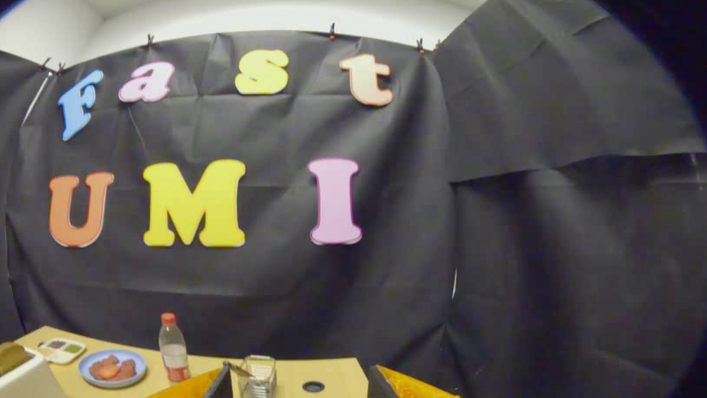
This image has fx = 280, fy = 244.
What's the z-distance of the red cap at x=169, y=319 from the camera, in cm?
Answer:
44.0 cm
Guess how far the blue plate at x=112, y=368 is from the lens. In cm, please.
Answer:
37.1 cm
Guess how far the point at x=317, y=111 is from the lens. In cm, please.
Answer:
93.3 cm
